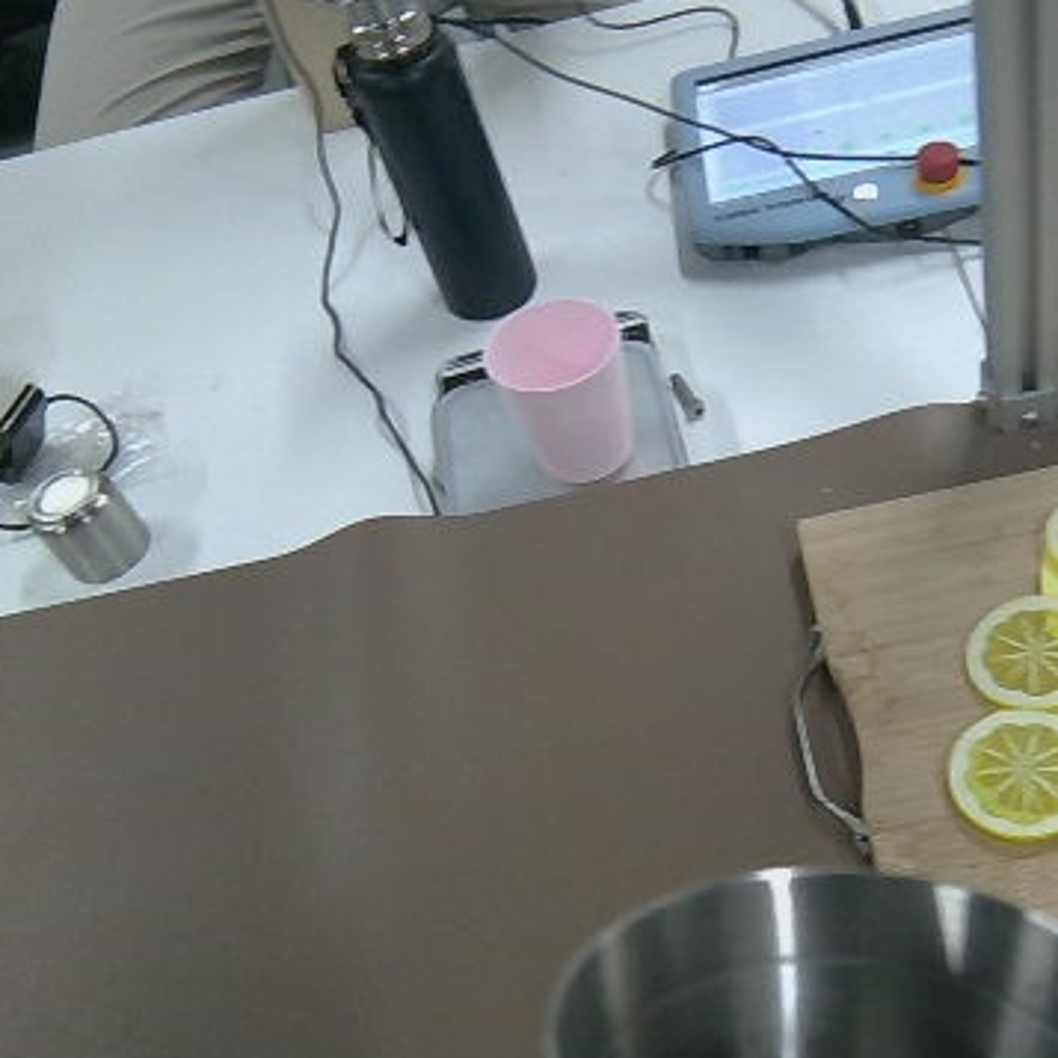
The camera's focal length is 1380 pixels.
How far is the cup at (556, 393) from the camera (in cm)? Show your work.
True span ≈ 6.2 cm
Opposite edges: (511, 401), (625, 382)
Apparent span = √((625 - 511)² + (401 - 382)²) = 116 px
Distance from the camera = focal length × true span / apparent span = 1380 × 6.2 / 116 = 73.8 cm
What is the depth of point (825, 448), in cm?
68.5
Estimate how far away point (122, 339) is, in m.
1.04
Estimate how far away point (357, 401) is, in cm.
94.2
